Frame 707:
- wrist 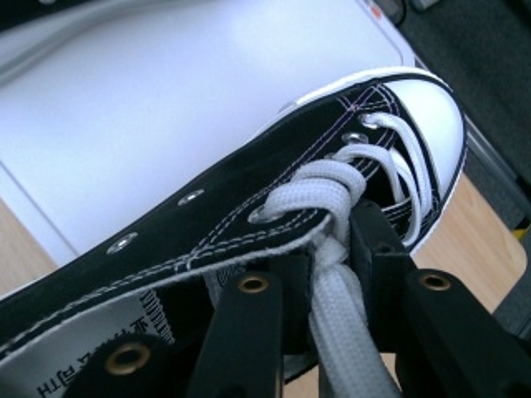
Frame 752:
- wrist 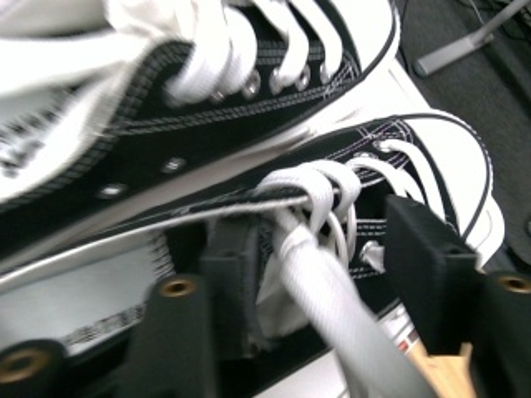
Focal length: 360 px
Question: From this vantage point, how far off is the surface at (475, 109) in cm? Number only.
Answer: 143.2

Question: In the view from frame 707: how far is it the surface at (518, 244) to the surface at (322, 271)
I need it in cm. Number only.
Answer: 47.8

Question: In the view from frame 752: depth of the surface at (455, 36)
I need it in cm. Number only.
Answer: 150.6

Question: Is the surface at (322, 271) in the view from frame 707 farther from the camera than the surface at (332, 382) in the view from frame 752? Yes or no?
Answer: No.

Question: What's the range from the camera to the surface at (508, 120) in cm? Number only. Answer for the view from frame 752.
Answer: 147.2

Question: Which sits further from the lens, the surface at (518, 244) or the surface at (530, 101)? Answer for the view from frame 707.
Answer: surface at (530, 101)

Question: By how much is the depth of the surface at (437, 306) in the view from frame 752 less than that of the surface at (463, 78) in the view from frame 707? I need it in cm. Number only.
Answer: 125.1

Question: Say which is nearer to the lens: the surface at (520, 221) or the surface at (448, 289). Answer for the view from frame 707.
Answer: surface at (448, 289)

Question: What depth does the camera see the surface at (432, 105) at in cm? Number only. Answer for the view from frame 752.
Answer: 136.9

